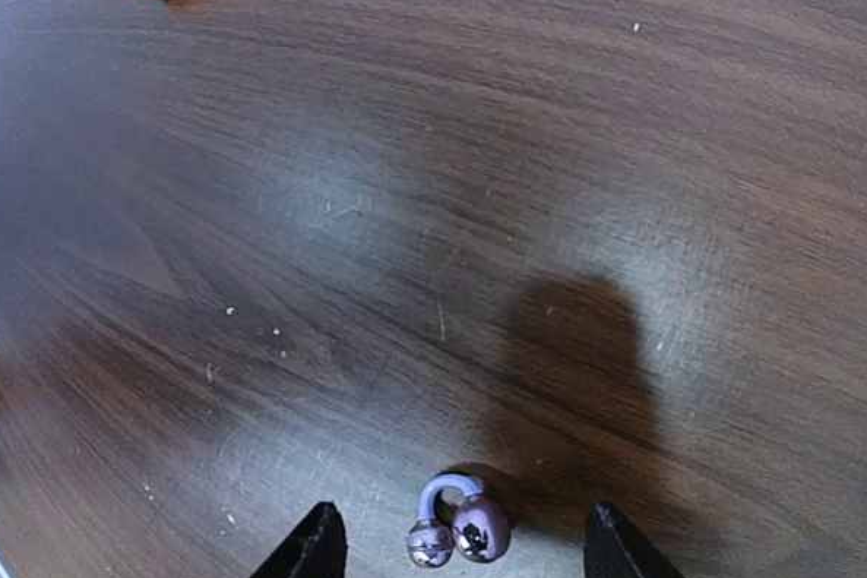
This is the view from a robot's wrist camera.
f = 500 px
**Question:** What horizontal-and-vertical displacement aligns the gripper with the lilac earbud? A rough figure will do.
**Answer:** right 5 mm and down 23 mm

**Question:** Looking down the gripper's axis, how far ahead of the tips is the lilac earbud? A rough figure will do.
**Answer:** 16 mm

